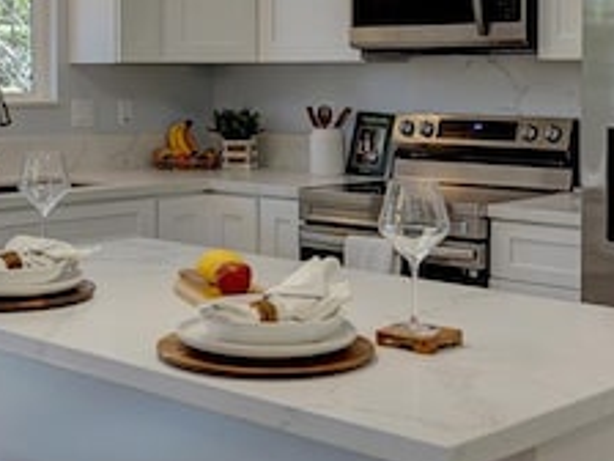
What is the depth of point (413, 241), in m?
1.86
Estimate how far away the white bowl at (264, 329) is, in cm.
174.6
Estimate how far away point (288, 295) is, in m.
1.82
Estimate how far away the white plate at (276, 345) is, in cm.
174.9
